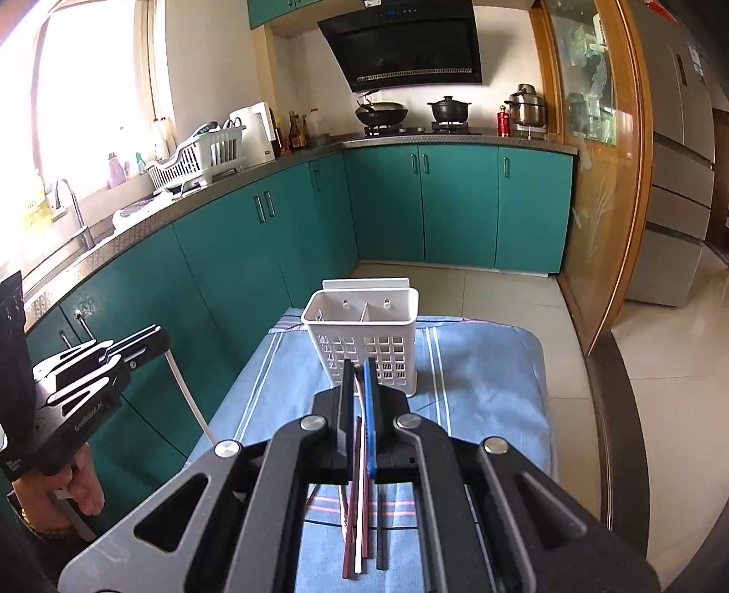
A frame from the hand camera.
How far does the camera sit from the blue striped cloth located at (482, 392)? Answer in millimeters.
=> 391
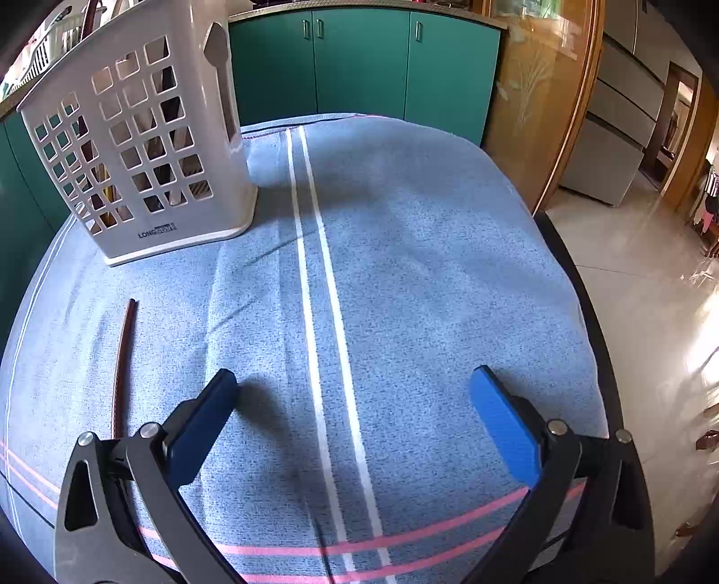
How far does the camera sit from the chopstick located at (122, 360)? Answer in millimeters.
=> 108
